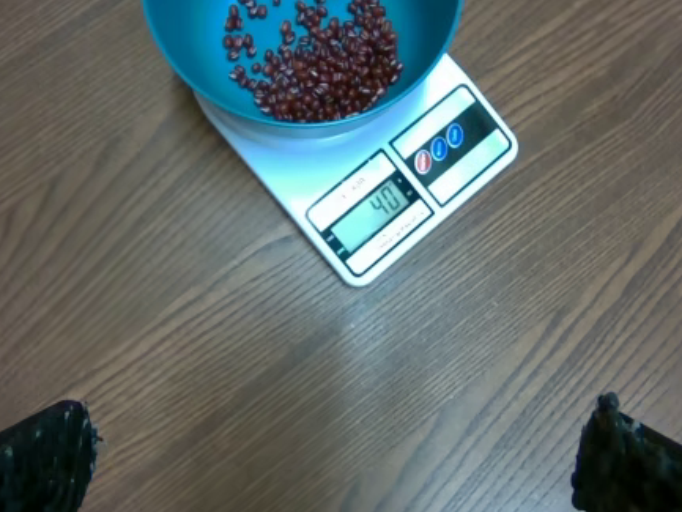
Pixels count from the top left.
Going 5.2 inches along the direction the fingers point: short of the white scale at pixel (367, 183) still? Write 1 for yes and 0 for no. 1
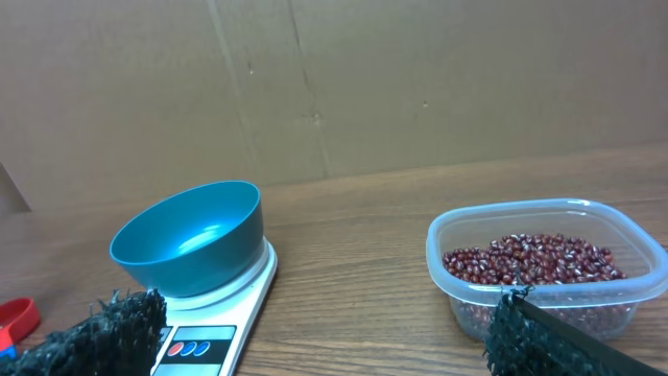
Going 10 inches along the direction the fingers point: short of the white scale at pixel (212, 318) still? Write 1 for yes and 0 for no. 0
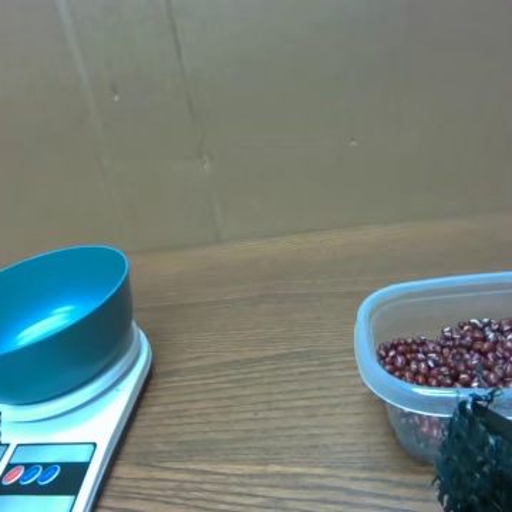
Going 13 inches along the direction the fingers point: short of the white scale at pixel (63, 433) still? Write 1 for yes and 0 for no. 0
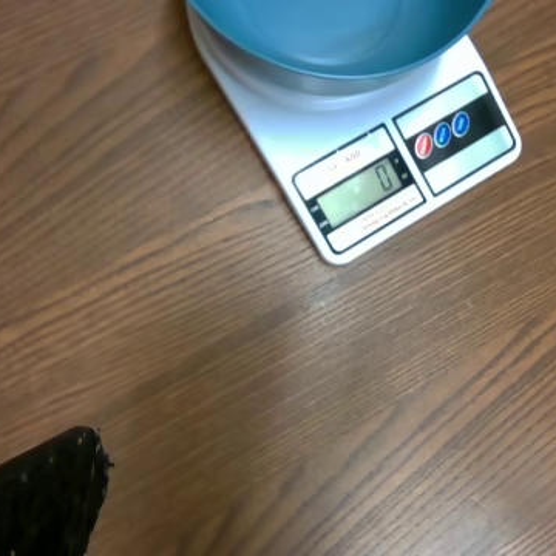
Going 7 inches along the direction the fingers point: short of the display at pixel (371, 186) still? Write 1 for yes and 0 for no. 1
